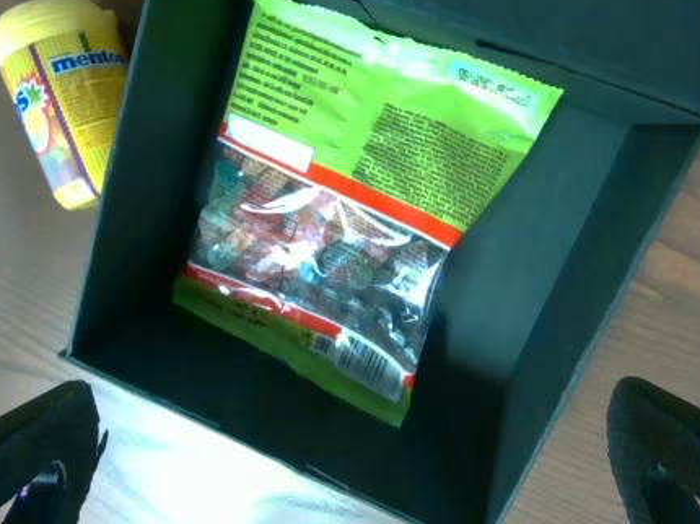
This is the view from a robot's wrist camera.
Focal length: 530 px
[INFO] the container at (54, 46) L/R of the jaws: Left.
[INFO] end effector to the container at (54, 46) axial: 17 centimetres.
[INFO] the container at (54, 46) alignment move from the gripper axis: 13 centimetres left, 5 centimetres up.
